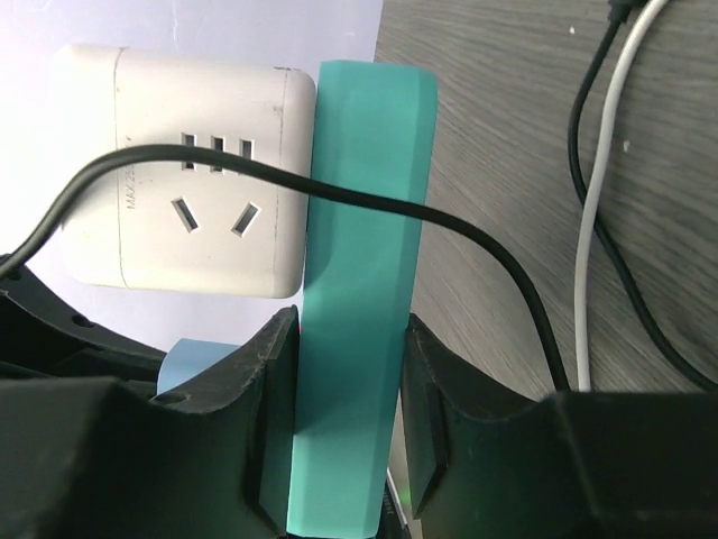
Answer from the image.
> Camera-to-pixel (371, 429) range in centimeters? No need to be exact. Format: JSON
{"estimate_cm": 13}
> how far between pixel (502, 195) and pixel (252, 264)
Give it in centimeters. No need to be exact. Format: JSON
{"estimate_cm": 14}
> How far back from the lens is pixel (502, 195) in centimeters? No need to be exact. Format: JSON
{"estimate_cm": 21}
